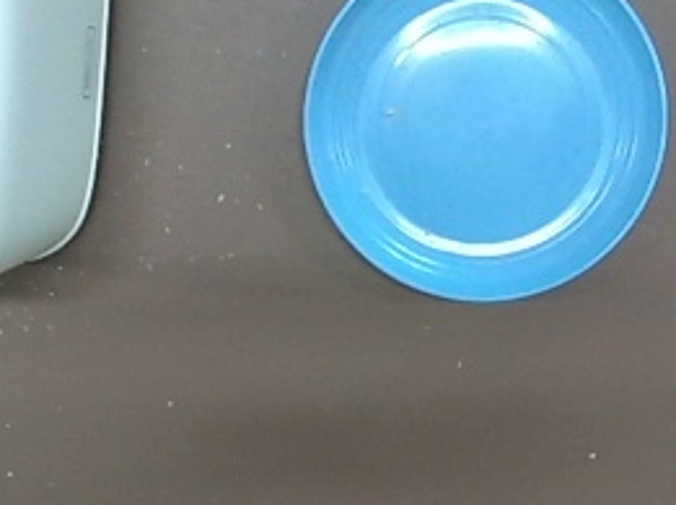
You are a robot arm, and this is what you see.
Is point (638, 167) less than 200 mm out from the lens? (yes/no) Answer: No.
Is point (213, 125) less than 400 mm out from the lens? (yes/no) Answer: No.
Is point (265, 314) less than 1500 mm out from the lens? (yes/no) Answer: Yes.
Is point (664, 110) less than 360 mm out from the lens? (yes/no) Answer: No.
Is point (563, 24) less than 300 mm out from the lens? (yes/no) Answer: No.
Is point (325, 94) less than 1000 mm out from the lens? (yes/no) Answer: Yes.
